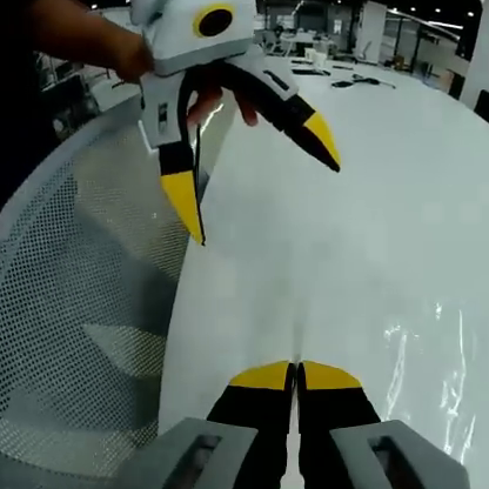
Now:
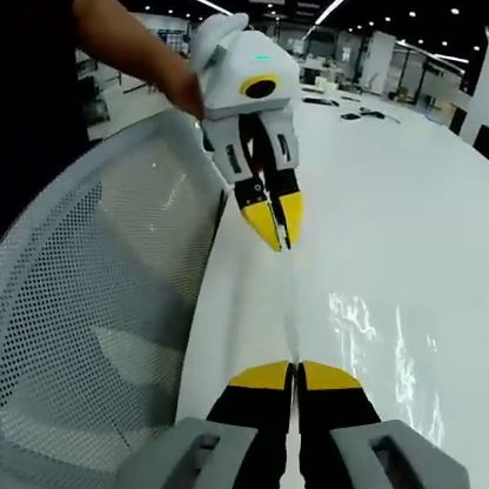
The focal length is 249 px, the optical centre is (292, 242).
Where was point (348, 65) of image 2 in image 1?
[340, 36]
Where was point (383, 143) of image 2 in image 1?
[381, 112]
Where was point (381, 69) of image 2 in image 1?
[374, 39]
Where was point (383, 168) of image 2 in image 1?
[382, 137]
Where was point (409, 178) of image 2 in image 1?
[410, 146]
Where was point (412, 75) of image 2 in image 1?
[406, 43]
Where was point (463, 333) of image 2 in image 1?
[476, 314]
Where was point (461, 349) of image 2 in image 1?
[474, 333]
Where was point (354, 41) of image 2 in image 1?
[344, 13]
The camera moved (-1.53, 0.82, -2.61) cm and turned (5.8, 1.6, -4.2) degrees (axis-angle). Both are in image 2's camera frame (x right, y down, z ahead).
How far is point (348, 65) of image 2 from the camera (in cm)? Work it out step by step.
Same point in image 1: (340, 36)
Lens distortion: too large to triangulate
Depth ≈ 447.2 cm
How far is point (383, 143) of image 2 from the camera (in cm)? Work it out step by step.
Same point in image 1: (381, 112)
Lens distortion: too large to triangulate
Depth ≈ 69.3 cm
